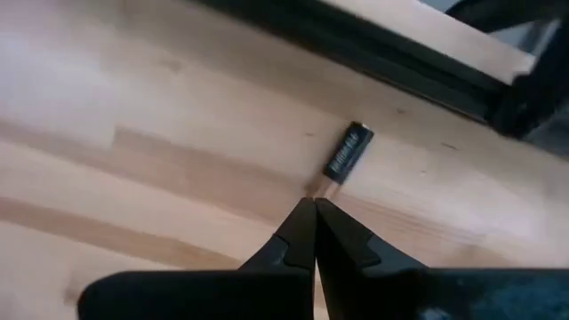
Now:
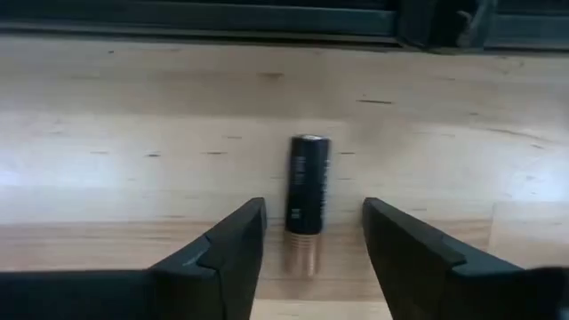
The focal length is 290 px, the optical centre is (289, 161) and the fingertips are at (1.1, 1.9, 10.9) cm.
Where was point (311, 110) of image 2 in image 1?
[411, 138]
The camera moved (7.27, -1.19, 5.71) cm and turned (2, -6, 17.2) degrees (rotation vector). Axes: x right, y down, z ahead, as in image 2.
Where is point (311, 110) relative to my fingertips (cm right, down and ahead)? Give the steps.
In image 1: (411, 138)
Lens distortion: small
Without the rotation = (411, 138) rotated by (-2, 6, -17.2) degrees = (436, 106)
Disparity in x = 436 − 311 = 125 px
Pixels from centre = 436 − 289 = 147 px
Depth = (focal length × move right − pixels from centre × move ahead) / disparity = (290 × 7.27 − 147 × 5.71) / 125 = (2108.3 − 839.37) / 125 = 1268.93 / 125 = 10.2 cm
Right of the camera = (x − centre x) × depth / focal length = (311 − 289) × 10.2 / 290 = 0.8 cm
Down from the camera = (y − centre y) × depth / focal length = (110 − 161) × 10.2 / 290 = -1.8 cm
From the fingertips = (right, down, depth) − fingertips = (0.8, -1.8, 10.2) − (1.1, 1.9, 10.9) = (-0.3, -3.7, -0.7) cm
Is that point where the fingertips would close? no
